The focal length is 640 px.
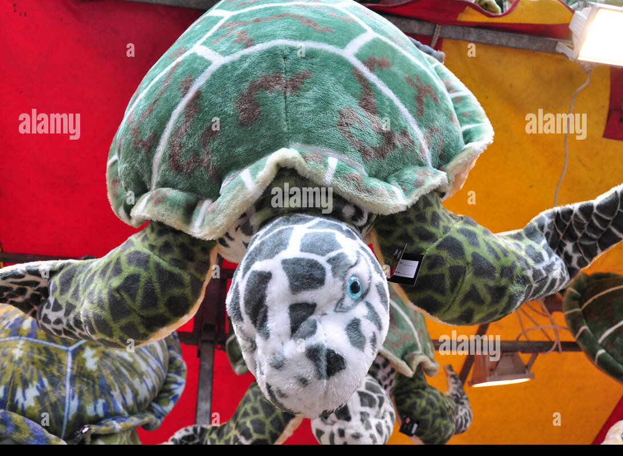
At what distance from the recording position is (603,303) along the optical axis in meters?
2.30

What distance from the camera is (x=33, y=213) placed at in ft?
7.28

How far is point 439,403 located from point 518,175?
0.86 m

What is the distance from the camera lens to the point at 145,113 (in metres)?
1.36

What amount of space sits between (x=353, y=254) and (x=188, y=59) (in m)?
0.58

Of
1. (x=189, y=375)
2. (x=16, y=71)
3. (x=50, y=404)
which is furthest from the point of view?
(x=189, y=375)

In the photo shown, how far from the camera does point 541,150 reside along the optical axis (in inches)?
91.7

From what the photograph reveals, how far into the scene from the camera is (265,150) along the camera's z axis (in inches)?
48.3

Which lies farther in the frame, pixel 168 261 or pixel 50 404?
pixel 50 404

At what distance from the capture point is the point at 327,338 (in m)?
1.06

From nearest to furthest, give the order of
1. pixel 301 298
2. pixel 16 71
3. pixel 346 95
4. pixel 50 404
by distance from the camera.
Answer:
pixel 301 298, pixel 346 95, pixel 50 404, pixel 16 71

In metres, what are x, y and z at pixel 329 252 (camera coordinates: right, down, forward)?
(0.03, 0.04, 1.11)

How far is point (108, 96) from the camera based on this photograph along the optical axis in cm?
205

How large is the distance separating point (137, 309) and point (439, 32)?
1393 mm

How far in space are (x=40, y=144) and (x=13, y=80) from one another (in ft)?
0.70

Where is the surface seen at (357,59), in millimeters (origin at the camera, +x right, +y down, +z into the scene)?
(94, -345, 1317)

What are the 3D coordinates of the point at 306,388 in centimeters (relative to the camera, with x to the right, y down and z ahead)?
(-1, 26, 105)

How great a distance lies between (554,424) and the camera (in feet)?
9.70

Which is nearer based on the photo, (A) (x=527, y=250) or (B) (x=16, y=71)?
(A) (x=527, y=250)

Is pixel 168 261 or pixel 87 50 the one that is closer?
pixel 168 261

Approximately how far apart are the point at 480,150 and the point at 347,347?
57cm

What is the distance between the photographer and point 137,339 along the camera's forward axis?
1.37 meters

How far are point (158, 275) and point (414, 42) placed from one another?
973 millimetres
